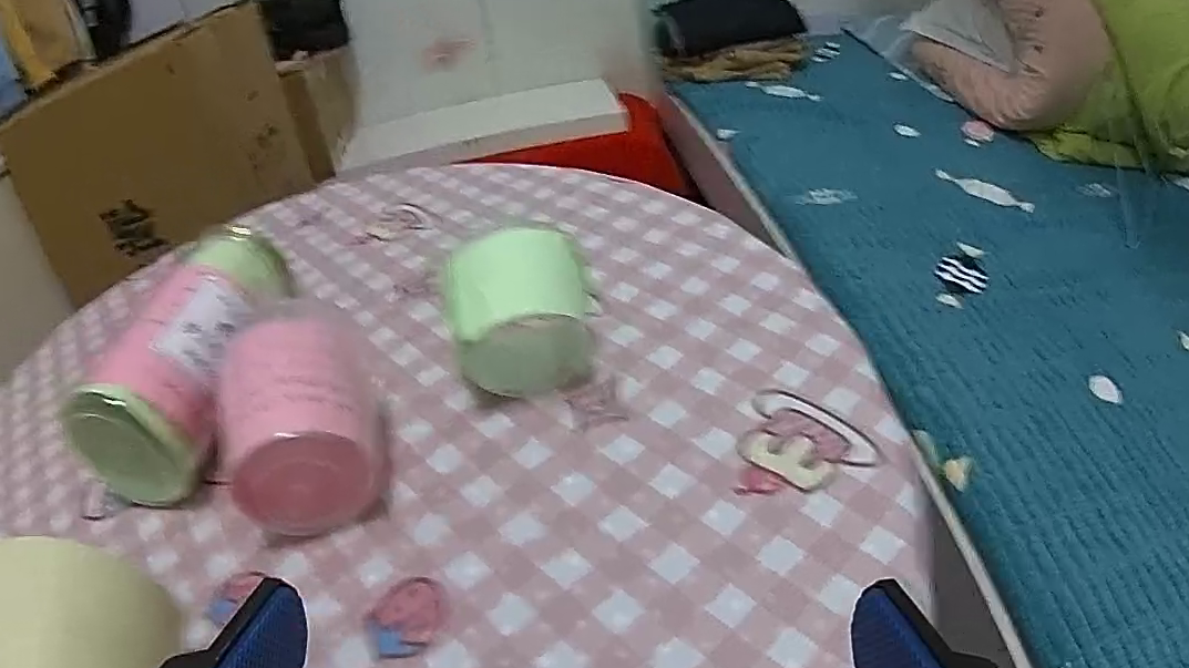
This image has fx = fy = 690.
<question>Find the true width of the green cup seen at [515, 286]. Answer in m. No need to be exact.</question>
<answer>0.05 m</answer>
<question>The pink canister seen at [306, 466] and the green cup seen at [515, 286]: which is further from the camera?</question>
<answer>the green cup</answer>
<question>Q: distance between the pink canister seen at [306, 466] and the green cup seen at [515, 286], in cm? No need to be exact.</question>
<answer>10 cm</answer>
